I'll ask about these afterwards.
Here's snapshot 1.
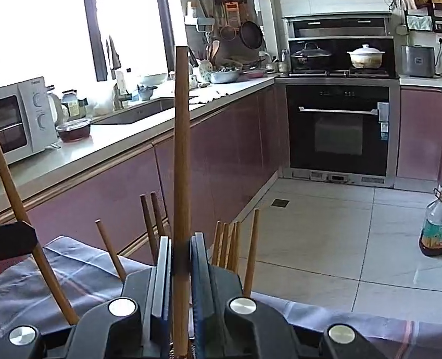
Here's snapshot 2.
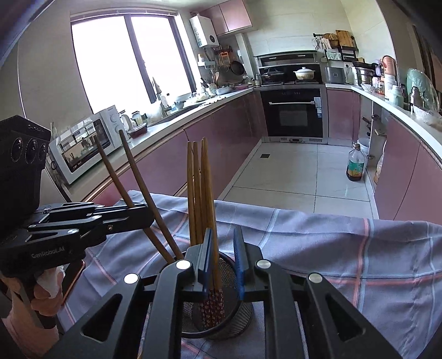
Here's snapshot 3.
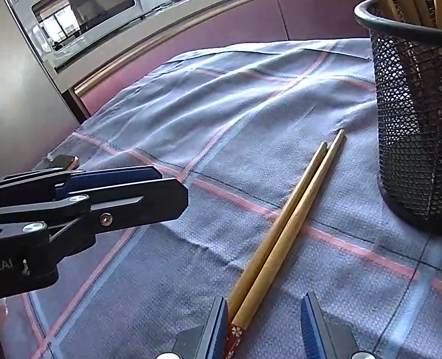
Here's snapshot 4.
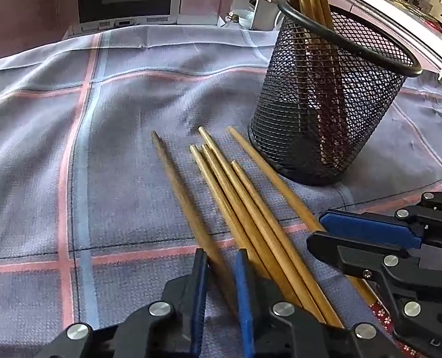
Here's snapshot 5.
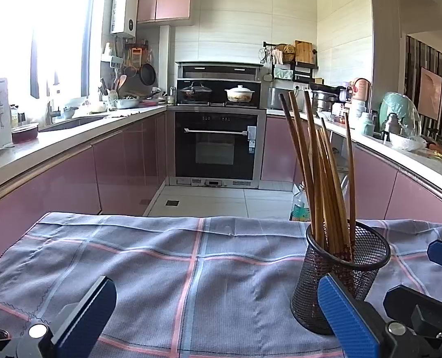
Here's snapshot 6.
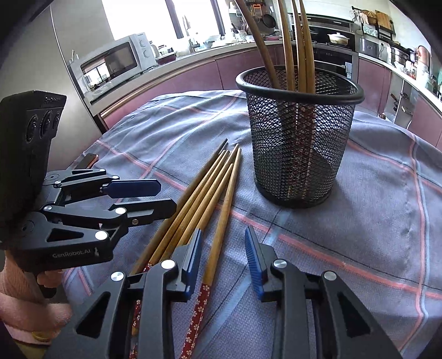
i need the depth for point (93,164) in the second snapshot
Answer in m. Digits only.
0.69
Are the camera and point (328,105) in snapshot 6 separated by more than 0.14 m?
nope
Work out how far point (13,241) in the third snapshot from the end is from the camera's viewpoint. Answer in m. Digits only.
0.11
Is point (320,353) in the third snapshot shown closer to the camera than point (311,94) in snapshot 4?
yep
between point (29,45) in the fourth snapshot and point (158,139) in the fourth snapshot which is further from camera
point (29,45) in the fourth snapshot
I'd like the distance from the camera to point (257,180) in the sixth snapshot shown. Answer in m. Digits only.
0.15
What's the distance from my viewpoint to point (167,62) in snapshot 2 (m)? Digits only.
1.52
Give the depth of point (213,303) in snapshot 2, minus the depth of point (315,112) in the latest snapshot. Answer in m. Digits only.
0.06
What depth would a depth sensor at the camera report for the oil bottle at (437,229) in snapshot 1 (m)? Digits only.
1.35
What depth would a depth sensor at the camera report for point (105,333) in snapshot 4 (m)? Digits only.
0.07
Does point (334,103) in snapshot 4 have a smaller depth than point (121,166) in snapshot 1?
yep
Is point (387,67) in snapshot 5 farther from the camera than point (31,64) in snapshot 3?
yep
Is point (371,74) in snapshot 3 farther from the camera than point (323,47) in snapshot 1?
nope
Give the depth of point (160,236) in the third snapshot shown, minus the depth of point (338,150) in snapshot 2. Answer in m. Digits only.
-1.48
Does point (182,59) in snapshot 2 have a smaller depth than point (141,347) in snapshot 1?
nope
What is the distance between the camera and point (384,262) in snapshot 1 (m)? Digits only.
1.47
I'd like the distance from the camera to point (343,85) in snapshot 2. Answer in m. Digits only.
1.25
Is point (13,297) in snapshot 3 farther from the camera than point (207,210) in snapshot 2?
yep
